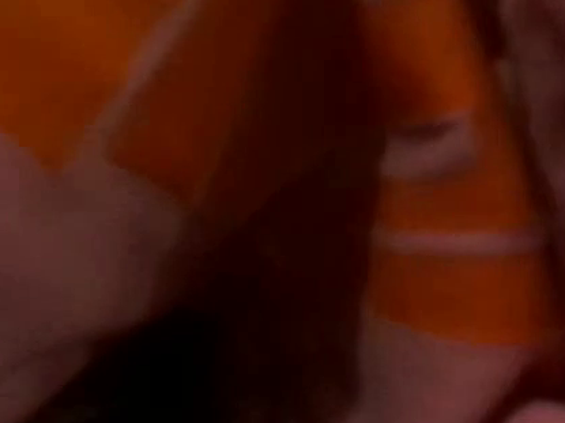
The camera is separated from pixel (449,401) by 4.7 inches.
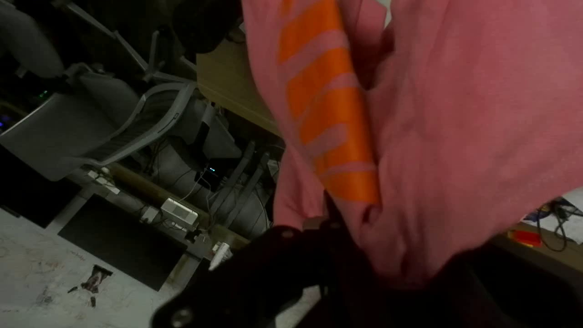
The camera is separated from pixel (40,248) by 97.7 inches.
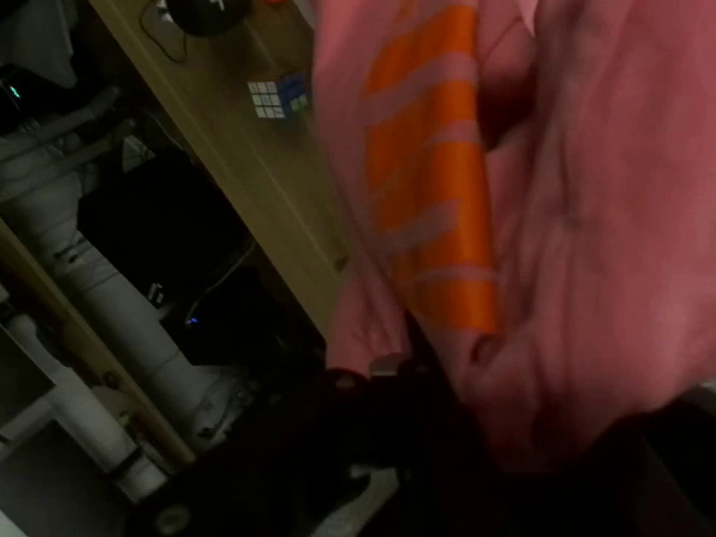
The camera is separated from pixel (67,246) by 105.7 inches.
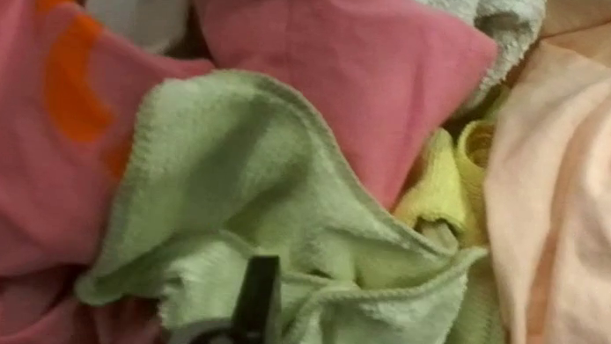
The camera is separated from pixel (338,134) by 8.5 inches.
